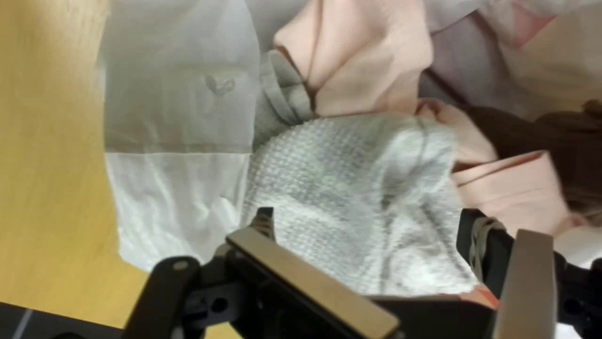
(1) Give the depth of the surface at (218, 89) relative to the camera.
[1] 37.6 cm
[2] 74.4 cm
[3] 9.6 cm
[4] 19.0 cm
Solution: 4
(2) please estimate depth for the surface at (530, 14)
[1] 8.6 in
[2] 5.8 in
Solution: 1
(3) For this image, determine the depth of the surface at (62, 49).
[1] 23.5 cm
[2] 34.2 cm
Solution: 1
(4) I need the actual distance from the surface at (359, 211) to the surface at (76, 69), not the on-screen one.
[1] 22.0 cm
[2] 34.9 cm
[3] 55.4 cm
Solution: 1
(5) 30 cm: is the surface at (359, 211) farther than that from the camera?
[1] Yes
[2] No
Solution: 2
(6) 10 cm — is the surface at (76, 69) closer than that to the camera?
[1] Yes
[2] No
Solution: 2
